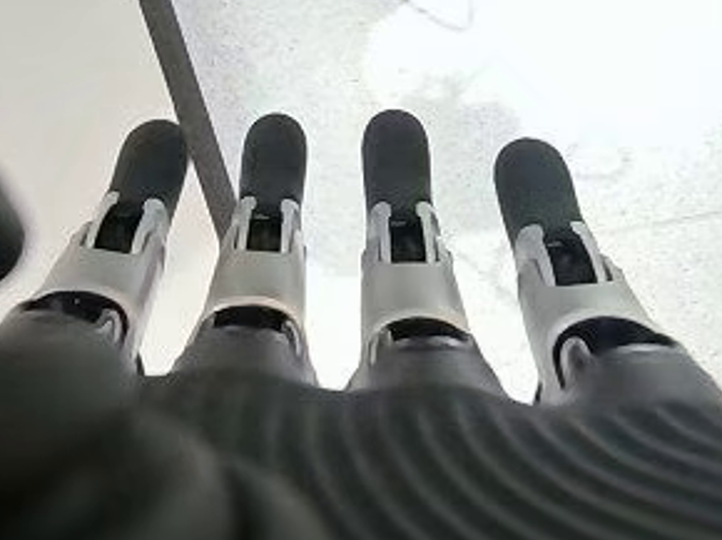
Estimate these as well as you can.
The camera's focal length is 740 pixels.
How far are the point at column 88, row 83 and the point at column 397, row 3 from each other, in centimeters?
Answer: approx. 23.4 centimeters
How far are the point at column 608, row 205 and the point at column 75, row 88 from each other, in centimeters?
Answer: approx. 37.7 centimeters
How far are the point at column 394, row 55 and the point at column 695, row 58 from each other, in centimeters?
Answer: approx. 19.7 centimeters
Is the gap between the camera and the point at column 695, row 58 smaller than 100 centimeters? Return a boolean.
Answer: true
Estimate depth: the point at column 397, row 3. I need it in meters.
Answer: approx. 0.513 meters
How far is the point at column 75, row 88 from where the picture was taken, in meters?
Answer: approx. 0.376 meters
